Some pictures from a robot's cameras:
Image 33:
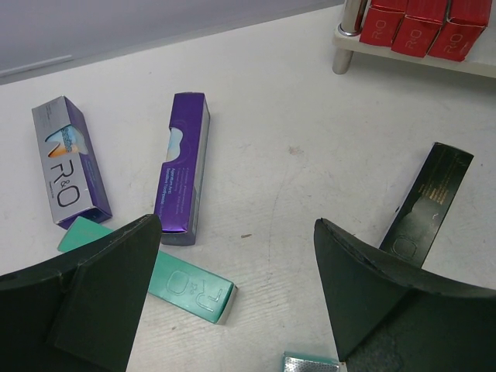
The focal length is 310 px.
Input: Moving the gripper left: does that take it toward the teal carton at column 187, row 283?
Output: yes
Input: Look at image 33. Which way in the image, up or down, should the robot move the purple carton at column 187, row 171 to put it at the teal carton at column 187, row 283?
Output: down
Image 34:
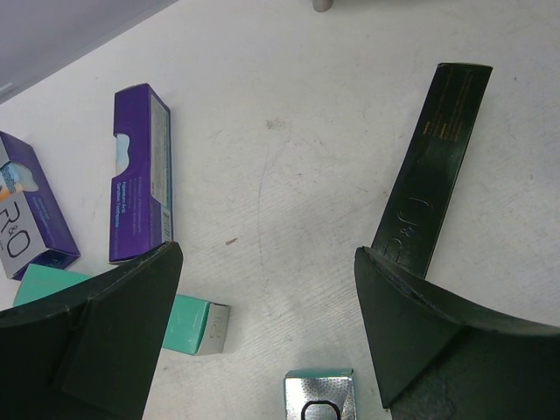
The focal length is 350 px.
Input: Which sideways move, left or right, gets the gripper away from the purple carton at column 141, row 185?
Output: right
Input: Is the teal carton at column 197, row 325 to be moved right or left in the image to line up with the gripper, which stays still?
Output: right
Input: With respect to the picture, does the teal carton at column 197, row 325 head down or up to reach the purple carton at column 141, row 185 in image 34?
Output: up
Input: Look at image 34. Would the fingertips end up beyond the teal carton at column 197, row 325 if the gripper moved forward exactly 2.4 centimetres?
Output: yes
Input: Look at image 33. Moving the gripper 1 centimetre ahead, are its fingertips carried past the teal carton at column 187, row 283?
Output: no
